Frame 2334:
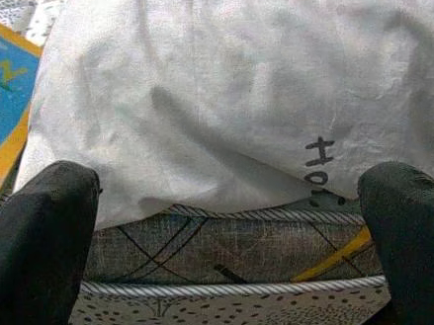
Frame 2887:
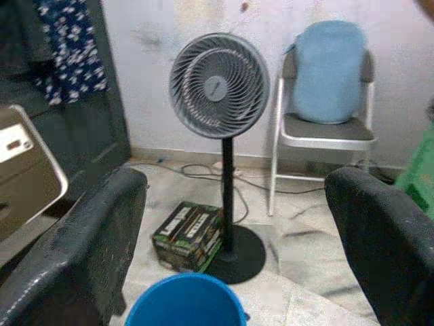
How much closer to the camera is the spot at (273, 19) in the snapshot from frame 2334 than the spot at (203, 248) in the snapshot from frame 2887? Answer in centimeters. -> 79.0 centimetres
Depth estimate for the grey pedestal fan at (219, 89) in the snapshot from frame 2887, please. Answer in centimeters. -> ~71.5 centimetres
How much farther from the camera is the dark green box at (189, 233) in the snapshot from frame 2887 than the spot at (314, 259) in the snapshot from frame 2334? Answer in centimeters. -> 70.3 centimetres
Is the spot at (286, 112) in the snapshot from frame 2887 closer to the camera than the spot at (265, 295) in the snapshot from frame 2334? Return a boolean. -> False
